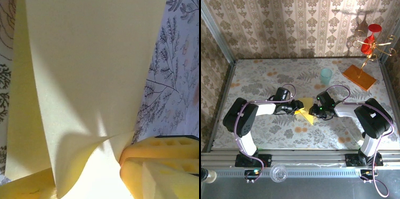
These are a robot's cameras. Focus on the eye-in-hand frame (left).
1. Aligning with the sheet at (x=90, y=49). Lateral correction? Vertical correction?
0.007 meters left / 0.049 meters up
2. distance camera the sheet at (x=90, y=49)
0.099 meters
